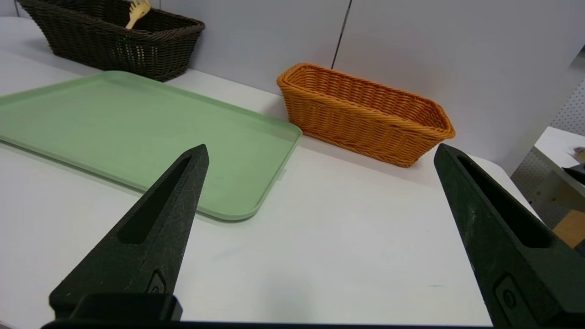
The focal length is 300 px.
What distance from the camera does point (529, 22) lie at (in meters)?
0.499

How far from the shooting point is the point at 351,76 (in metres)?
0.603

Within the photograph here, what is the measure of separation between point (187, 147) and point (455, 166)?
0.368 meters

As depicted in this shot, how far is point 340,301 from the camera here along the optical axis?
0.259m

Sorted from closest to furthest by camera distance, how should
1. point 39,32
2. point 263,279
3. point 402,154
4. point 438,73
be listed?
1. point 263,279
2. point 402,154
3. point 438,73
4. point 39,32

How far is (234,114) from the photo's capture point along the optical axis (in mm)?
530

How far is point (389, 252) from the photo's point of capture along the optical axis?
1.062 ft

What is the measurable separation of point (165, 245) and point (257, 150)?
367mm

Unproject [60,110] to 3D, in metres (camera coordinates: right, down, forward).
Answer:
(-0.331, -0.079, 0.414)

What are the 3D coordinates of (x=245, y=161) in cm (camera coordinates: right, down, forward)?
(-6.8, -0.7, 40.9)

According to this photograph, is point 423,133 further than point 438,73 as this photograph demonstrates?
No

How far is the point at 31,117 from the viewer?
1.268ft

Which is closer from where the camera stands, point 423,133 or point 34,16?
point 423,133

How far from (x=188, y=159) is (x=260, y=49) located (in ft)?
1.949

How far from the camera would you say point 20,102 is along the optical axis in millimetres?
409

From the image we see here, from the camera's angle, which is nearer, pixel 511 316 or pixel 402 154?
pixel 511 316

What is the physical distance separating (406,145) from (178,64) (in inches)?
18.66

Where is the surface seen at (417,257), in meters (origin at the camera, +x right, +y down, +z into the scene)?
(0.136, 0.100, 0.328)

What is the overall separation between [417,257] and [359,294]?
0.318 feet

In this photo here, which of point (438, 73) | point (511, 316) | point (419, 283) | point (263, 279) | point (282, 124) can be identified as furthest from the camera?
point (438, 73)

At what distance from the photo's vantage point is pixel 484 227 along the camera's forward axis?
0.085 metres

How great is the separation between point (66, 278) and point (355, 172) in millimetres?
417

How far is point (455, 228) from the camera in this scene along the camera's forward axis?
38.9cm
